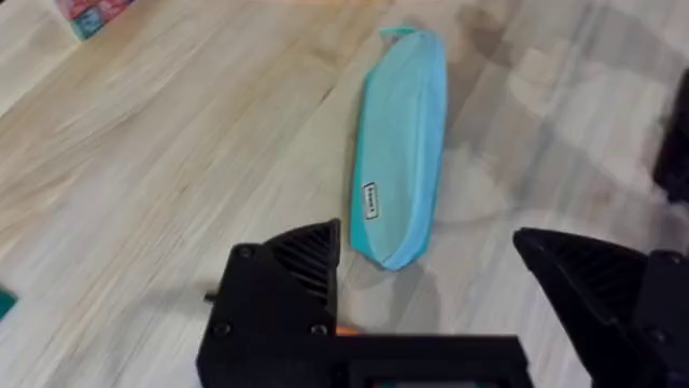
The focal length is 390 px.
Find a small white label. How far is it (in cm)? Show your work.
Pixel: (369, 189)
Endpoints: (369, 183), (372, 218)
Size in pixels = sqrt((372 - 369)^2 + (218 - 183)^2) = 35 px
Physical size: about 3.2 cm
Depth = focal length * physical size / size in pixels = 390 * 3.2 / 35 = 35.7 cm
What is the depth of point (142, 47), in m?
0.392
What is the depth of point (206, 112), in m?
0.386
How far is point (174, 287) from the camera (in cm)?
33.7
